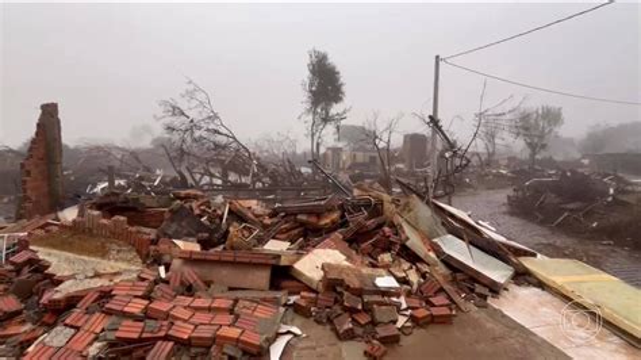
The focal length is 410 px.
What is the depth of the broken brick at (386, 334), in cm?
388.9
